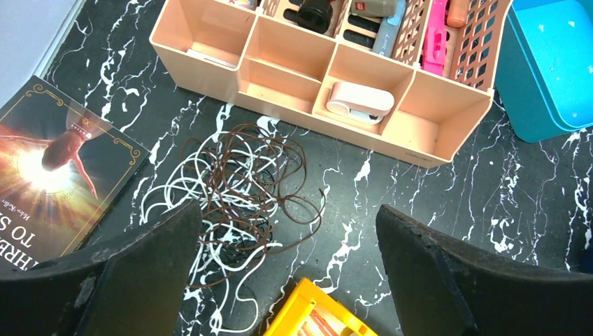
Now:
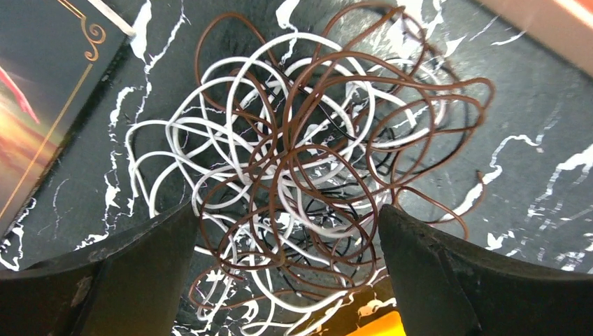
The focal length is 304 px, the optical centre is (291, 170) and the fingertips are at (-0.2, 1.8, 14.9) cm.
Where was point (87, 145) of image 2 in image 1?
[118, 212]
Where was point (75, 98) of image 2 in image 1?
[119, 184]
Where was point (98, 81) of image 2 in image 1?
[132, 175]
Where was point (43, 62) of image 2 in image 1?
[108, 169]
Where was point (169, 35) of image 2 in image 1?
[167, 152]
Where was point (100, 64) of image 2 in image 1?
[135, 166]
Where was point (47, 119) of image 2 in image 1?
[102, 197]
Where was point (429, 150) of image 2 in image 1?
[292, 182]
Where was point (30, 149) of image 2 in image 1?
[88, 215]
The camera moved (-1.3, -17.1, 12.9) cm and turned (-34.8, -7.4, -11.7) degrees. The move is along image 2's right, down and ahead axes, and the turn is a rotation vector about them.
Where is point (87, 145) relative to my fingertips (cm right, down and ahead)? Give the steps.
Match in image 1: (118, 212)
Lens distortion: small
Without the rotation = (118, 212) rotated by (34.8, 7.4, 11.7) degrees = (162, -17)
Parallax in y = -17 − 145 = -162 px
Pixels from centre = -17 − 170 = -187 px
Depth = (focal length × move down − pixels from centre × move ahead) ÷ parallax = (304 × (-17.1) − (-187) × 12.9) ÷ (-162) = (-5198.4 − (-2412.3)) ÷ (-162) = -2786.1 ÷ (-162) = 17.2 cm
Right of the camera ≈ -11.7 cm
Down from the camera ≈ -1.5 cm
Offset = (right, down, depth) − fingertips = (-11.7, -1.5, 17.2) − (-0.2, 1.8, 14.9) = (-11.5, -3.3, 2.3) cm
Would the fingertips close on that exact spot? no
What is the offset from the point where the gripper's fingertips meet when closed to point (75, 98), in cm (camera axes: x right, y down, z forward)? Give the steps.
Match in image 1: (119, 184)
Lens distortion: small
Without the rotation = (119, 184) rotated by (34.8, 7.4, 11.7) degrees = (160, -54)
Parallax in y = -54 − 98 = -152 px
Pixels from centre = -54 − 170 = -224 px
Depth = (focal length × move down − pixels from centre × move ahead) ÷ parallax = (304 × (-17.1) − (-224) × 12.9) ÷ (-152) = (-5198.4 − (-2889.6)) ÷ (-152) = -2308.8 ÷ (-152) = 15.2 cm
Right of the camera = (x − centre x) × depth ÷ focal length = (75 − 291) × 15.2 ÷ 304 = -10.8 cm
Down from the camera = (y − centre y) × depth ÷ focal length = (98 − 170) × 15.2 ÷ 304 = -3.6 cm
Offset = (right, down, depth) − fingertips = (-10.8, -3.6, 15.2) − (-0.2, 1.8, 14.9) = (-10.6, -5.4, 0.3) cm
Would the fingertips close on that exact spot? no
